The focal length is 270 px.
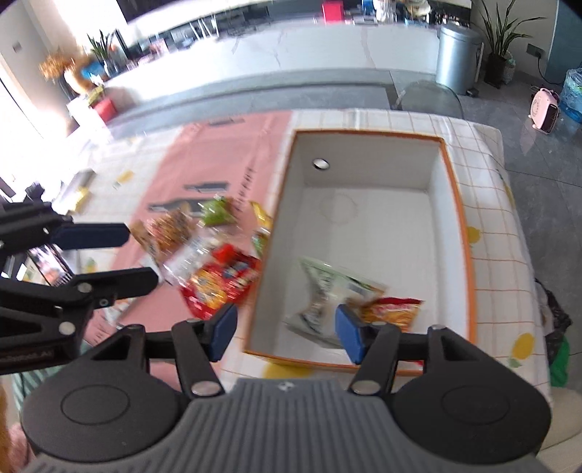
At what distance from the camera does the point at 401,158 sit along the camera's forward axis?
0.35 m

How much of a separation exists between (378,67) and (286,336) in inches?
65.61

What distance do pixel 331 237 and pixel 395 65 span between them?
5.024 ft

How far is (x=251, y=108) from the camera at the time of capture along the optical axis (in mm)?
1319

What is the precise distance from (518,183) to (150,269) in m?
1.26

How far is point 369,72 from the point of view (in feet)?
4.40

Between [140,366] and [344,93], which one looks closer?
[140,366]

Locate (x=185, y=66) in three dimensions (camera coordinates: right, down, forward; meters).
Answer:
(-0.691, -1.215, 1.471)

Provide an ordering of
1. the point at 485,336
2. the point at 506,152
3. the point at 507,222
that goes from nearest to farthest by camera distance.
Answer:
1. the point at 485,336
2. the point at 507,222
3. the point at 506,152

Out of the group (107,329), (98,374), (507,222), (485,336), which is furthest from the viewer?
(107,329)

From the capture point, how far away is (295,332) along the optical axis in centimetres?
32.7

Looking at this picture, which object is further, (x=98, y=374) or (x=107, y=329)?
(x=107, y=329)

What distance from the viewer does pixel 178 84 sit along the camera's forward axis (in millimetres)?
1601

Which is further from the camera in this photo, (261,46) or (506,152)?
(261,46)

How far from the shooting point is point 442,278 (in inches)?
11.77

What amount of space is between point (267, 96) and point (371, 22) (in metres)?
0.80

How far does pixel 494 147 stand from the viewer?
449mm

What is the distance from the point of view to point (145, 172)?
560 millimetres

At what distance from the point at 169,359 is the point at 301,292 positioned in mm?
278

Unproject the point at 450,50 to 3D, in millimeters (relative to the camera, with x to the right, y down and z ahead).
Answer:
(864, -1027, 967)

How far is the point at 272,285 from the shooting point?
0.977 ft

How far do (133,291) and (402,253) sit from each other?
12.96 inches

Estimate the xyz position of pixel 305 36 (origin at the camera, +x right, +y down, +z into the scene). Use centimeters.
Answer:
(10.7, -121.4, 125.0)
